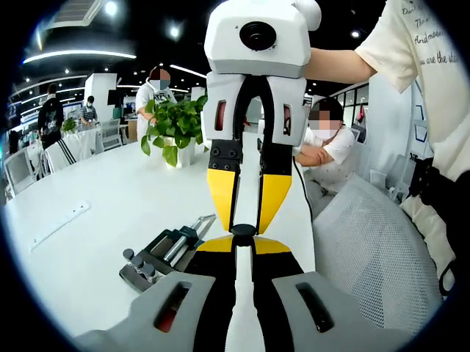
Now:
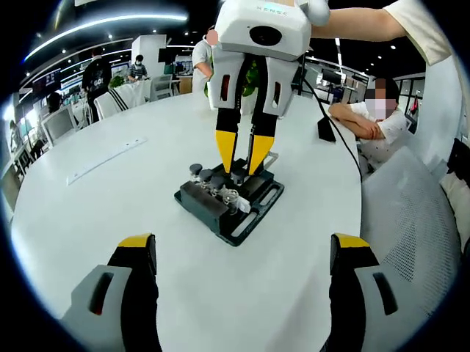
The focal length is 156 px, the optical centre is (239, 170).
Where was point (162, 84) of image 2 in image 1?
[111, 130]
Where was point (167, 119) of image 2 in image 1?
[108, 178]
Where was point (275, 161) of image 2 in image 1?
[213, 223]
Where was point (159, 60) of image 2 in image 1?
[109, 102]
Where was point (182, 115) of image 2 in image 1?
[123, 173]
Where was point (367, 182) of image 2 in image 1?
[319, 220]
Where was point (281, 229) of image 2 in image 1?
hidden
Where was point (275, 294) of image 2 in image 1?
out of view
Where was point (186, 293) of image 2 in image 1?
out of view
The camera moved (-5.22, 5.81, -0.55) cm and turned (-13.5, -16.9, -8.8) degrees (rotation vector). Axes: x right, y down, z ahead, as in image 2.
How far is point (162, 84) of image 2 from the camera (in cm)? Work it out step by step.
In image 1: (111, 130)
Lens distortion: too large to triangulate
Depth ≈ 240.1 cm
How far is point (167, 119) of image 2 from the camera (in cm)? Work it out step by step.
In image 1: (108, 178)
Lens distortion: too large to triangulate
Depth ≈ 58.7 cm
